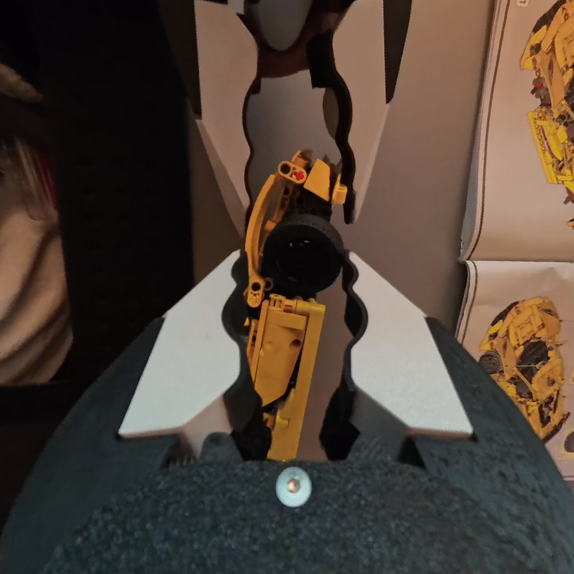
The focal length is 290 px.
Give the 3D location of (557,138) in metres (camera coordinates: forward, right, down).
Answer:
(0.254, 0.245, -0.135)

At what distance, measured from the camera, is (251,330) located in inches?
6.79

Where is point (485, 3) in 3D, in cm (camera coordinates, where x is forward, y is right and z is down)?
(23.7, 16.7, -23.9)

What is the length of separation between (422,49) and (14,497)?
1.525ft

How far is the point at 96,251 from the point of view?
0.25 metres

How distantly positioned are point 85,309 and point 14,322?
5.5cm

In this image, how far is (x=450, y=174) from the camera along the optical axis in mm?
266

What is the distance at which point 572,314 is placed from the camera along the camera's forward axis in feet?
0.91

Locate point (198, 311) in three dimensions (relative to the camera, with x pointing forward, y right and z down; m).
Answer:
(0.097, -0.029, 0.008)

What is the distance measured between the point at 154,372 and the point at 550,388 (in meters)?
0.40

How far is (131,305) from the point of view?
26.0 centimetres

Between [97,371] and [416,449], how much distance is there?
0.945 feet

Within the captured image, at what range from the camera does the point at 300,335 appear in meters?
0.17

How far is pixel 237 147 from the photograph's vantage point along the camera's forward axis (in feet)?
0.46

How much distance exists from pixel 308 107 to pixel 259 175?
0.234 ft

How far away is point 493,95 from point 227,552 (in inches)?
13.67

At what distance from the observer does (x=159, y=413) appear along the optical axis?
0.218 ft

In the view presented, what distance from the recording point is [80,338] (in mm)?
261
